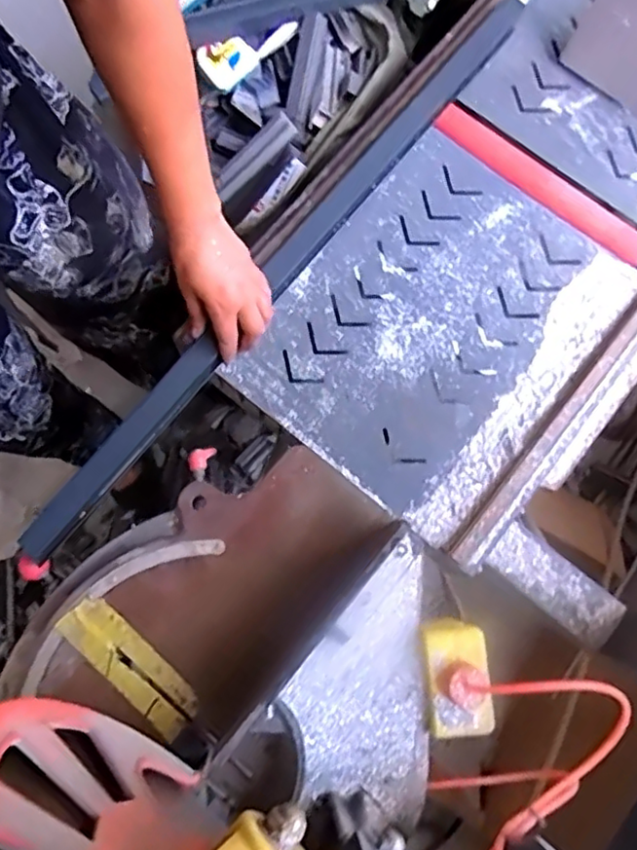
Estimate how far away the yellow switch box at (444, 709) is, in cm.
60.7
